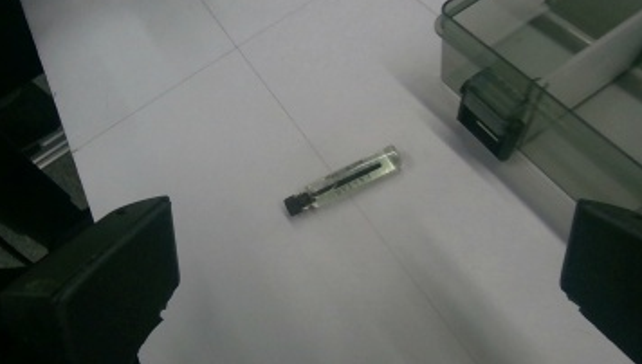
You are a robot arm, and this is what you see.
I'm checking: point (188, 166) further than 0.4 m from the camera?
no

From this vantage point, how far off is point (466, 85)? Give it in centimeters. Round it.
15 cm

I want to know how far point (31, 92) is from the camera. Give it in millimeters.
1175 mm

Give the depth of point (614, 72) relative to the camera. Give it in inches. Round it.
6 in

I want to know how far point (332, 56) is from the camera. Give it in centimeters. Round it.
20 cm

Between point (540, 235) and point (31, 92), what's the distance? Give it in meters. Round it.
1.42 m

